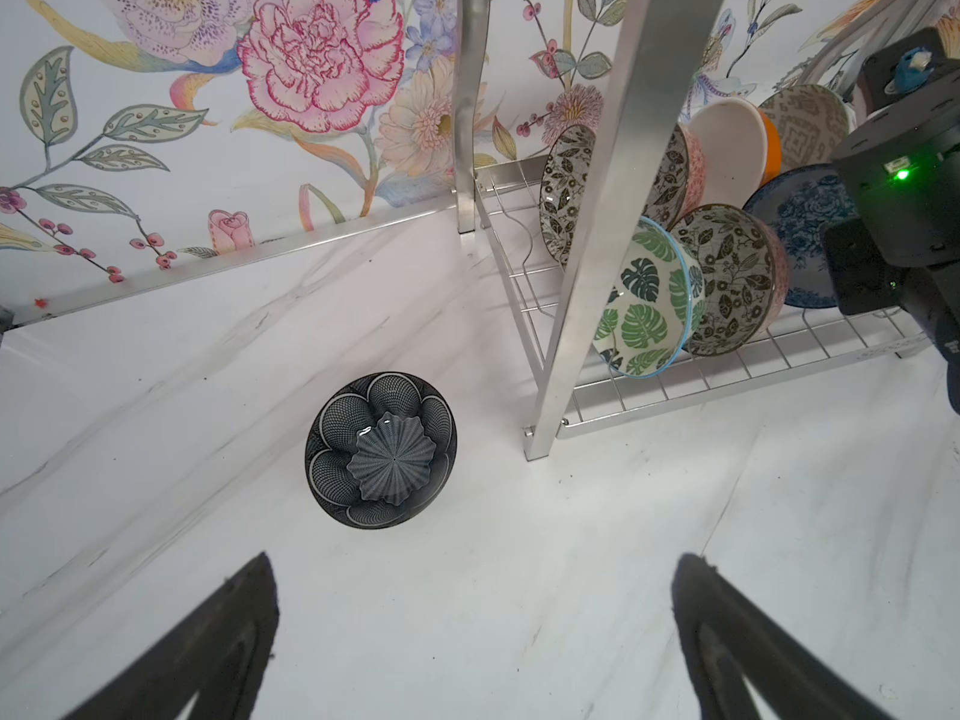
Side offset from my fingertips to the dark patterned bowl at pixel (382, 435)?
I'd say 8.0 cm to the left.

how far till the fingertips are even with the dark patterned bowl at pixel (382, 435)
21.9 cm in the pointing direction.

